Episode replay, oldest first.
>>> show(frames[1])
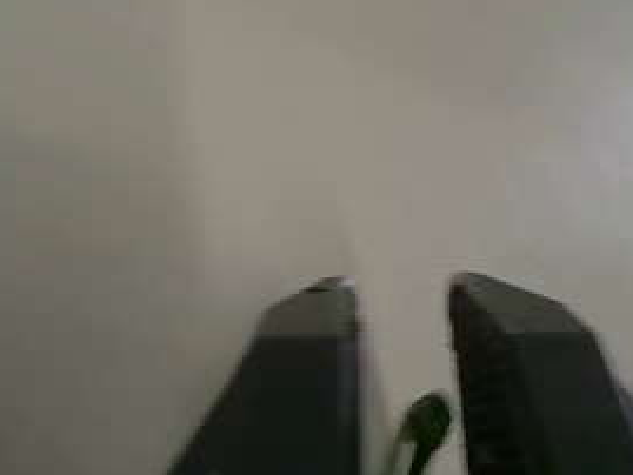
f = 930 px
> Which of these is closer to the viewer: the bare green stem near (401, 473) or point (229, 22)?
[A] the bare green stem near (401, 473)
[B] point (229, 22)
[A] the bare green stem near (401, 473)
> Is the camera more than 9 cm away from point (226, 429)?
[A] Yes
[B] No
[B] No
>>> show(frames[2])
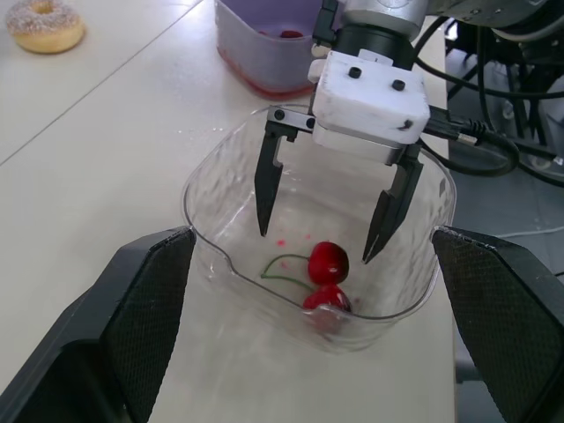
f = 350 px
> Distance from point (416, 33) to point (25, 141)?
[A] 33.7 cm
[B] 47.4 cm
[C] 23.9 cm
[A] 33.7 cm
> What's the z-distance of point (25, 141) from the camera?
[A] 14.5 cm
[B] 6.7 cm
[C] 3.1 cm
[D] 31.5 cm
[D] 31.5 cm
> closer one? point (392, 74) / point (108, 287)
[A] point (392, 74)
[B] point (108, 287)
[B] point (108, 287)
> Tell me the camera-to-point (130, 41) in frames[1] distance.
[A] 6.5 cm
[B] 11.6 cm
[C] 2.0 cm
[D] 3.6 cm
[B] 11.6 cm
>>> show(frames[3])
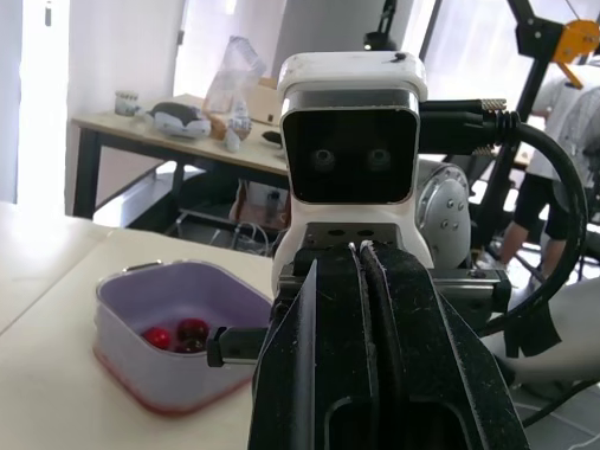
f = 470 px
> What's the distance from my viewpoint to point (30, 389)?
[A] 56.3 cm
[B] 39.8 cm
[B] 39.8 cm
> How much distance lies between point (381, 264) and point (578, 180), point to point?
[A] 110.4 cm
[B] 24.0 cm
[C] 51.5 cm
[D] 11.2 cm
[D] 11.2 cm
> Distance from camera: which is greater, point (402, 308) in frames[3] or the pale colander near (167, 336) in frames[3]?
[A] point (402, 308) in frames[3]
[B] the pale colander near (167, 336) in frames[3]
[B] the pale colander near (167, 336) in frames[3]
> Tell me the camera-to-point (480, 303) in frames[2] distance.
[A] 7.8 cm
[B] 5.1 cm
[A] 7.8 cm
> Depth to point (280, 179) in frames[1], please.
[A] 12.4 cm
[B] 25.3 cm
[A] 12.4 cm
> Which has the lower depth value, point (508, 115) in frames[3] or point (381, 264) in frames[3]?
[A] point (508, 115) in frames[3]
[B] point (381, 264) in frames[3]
[B] point (381, 264) in frames[3]
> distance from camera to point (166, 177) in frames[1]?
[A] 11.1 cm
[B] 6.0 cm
[A] 11.1 cm
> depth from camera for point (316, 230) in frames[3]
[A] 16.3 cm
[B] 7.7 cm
[A] 16.3 cm
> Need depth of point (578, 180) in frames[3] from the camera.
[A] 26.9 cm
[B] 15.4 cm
[B] 15.4 cm
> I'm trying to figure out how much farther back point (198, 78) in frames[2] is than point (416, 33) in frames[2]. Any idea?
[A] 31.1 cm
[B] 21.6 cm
[B] 21.6 cm
